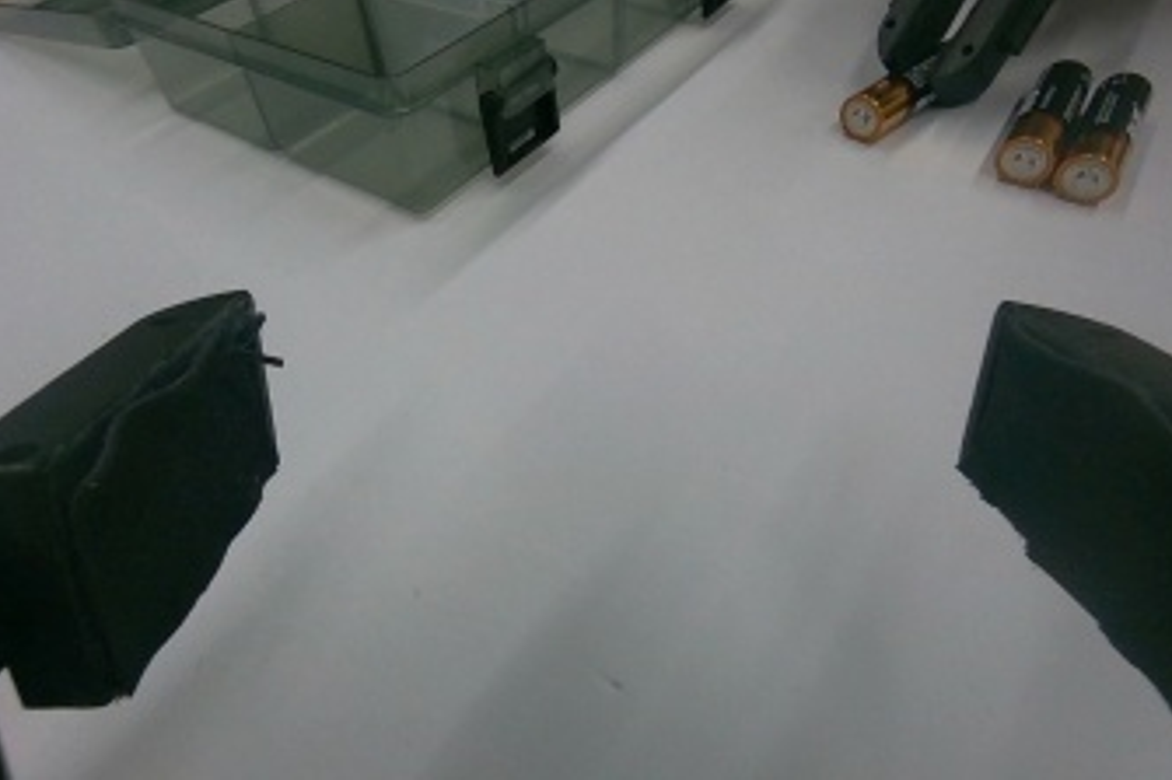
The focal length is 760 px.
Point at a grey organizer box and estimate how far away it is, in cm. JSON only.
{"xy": [355, 89], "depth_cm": 18.6}
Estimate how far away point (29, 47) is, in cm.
31.4
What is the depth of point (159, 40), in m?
0.234
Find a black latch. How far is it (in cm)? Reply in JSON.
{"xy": [519, 75], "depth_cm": 20.4}
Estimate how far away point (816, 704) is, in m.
0.119
